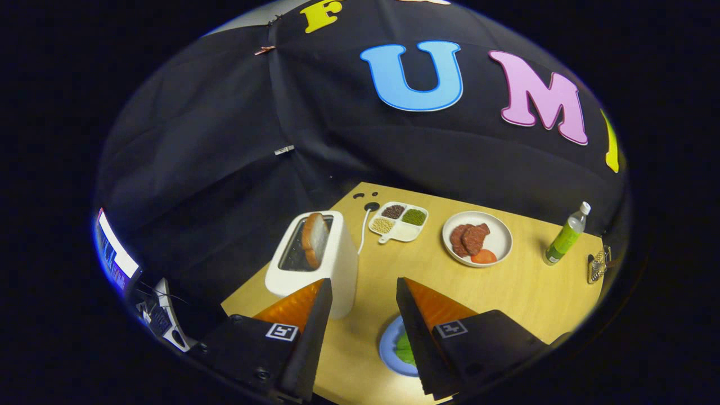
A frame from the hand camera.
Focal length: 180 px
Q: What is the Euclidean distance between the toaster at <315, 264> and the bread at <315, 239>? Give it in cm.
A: 4.7
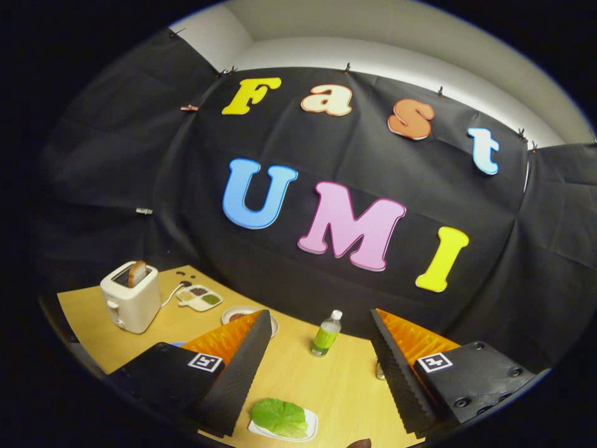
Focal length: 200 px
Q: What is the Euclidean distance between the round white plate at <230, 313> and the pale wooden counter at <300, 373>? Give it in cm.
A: 34.7
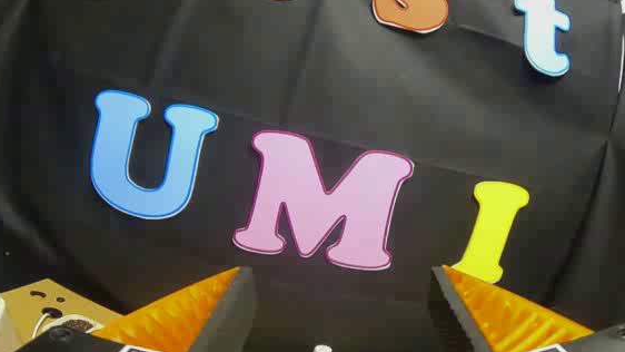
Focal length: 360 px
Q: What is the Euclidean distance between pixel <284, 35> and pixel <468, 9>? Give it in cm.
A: 45.4
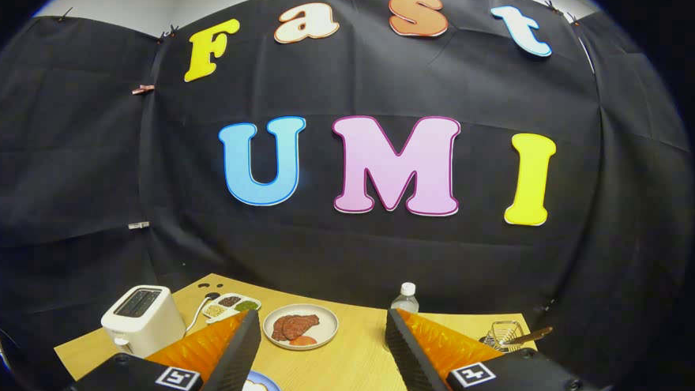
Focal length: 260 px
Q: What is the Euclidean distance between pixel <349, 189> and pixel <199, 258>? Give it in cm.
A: 75.7
